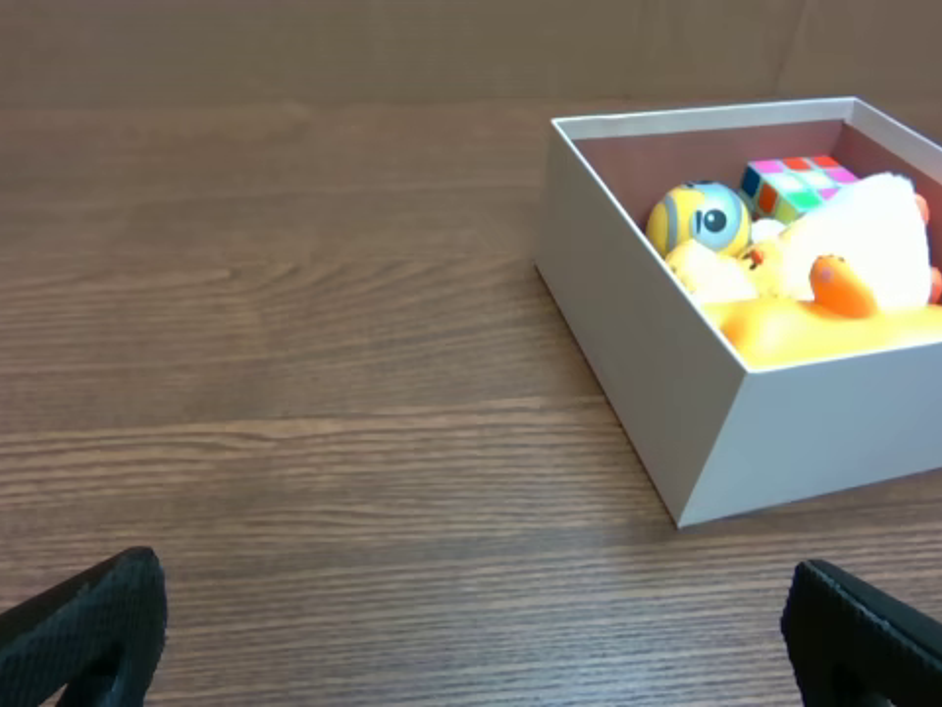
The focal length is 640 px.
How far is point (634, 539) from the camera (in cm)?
25.4
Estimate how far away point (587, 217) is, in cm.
30.0
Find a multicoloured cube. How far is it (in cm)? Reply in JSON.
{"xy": [793, 185], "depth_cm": 35.7}
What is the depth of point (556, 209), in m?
0.340
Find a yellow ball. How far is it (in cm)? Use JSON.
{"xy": [701, 209], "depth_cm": 34.5}
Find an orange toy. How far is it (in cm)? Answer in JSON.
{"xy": [784, 332], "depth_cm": 25.9}
